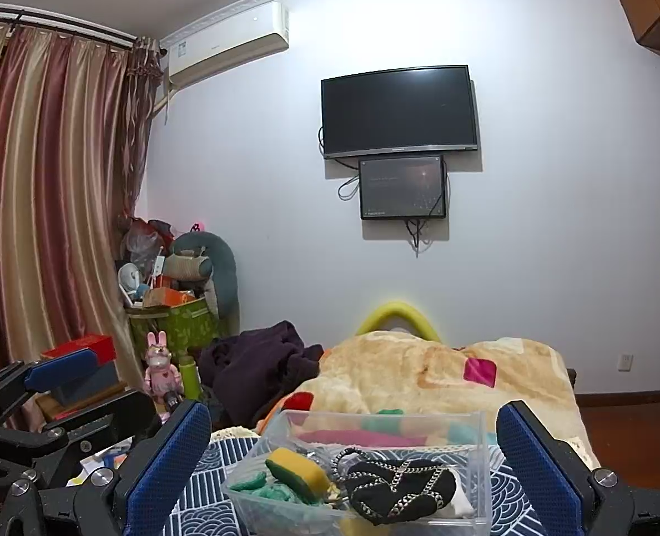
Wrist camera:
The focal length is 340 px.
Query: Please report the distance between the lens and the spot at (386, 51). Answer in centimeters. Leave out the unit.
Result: 152
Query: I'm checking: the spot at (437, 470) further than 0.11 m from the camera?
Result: Yes.
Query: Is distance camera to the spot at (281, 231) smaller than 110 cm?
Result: No.
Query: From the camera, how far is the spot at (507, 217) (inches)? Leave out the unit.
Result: 56
